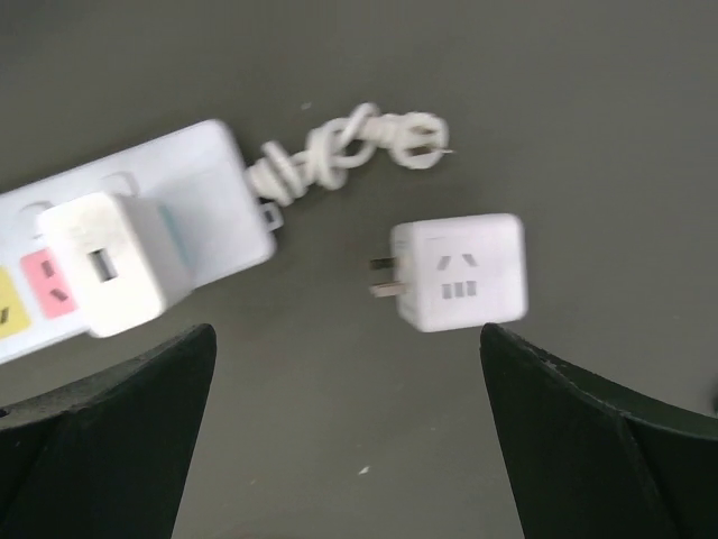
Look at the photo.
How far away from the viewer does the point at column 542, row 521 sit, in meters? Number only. 0.101
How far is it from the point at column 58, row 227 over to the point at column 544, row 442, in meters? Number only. 0.179
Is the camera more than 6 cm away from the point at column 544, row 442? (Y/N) Y
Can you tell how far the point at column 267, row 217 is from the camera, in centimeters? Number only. 25.8
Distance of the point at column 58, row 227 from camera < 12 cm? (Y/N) N
